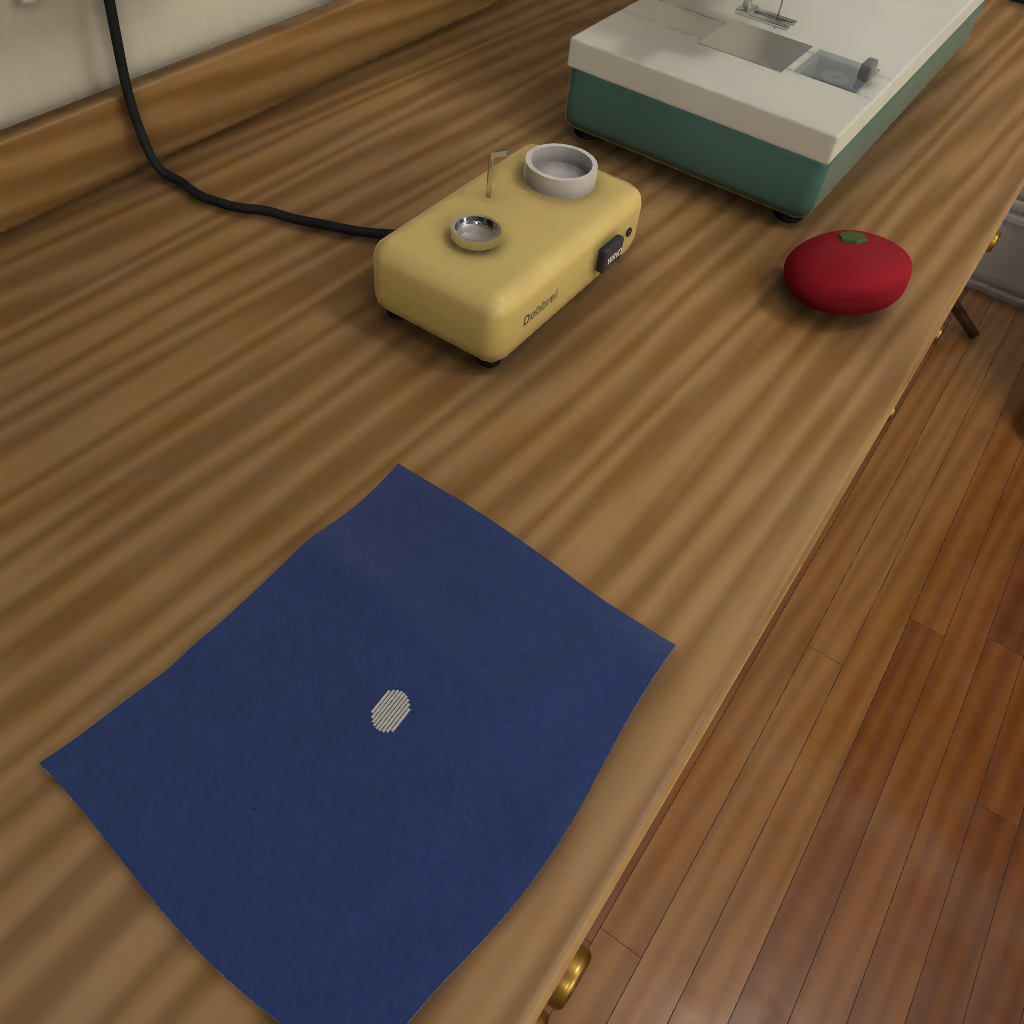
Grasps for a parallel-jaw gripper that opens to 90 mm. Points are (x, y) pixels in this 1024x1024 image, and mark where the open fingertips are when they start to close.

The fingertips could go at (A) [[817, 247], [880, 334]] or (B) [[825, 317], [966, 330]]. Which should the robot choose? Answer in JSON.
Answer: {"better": "A", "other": "slips"}

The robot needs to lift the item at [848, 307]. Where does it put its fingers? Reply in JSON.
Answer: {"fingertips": [[767, 263], [910, 313]]}

